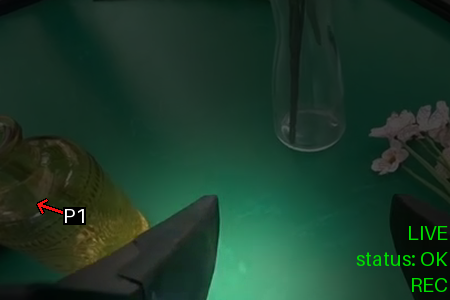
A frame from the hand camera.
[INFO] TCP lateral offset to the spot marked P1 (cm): left 13
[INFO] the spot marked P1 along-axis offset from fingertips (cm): 7
